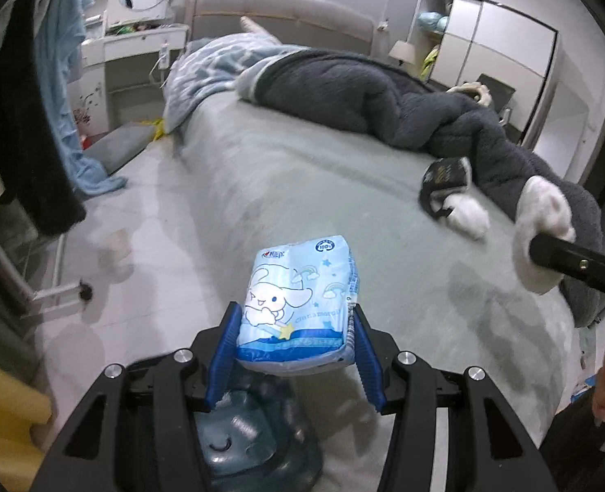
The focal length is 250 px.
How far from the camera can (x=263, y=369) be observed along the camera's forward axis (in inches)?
3.84

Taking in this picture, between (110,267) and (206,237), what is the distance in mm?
398

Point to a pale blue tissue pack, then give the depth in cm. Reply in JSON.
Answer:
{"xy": [302, 301], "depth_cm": 11.5}

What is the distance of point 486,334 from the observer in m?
0.170

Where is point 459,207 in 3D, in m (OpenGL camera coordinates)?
(0.196, 0.047, -0.266)

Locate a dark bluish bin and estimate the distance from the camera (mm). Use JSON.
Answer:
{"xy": [247, 436], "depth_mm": 400}

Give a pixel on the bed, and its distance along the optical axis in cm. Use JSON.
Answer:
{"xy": [280, 187], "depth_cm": 28.8}

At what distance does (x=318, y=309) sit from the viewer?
0.111 meters

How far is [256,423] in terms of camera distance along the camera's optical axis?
42.7 centimetres

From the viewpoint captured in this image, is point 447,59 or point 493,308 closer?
point 493,308

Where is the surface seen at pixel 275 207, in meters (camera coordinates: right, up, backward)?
(-0.030, 0.042, -0.274)

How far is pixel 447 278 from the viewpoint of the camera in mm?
210

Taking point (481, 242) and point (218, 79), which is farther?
point (218, 79)

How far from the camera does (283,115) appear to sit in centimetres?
43.9

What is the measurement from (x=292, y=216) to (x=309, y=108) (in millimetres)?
267

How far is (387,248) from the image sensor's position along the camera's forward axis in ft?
0.745

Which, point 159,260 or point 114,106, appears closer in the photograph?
point 159,260

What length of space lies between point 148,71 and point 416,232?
5.485 feet

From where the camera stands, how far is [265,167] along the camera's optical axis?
316 millimetres

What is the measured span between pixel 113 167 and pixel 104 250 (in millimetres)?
525
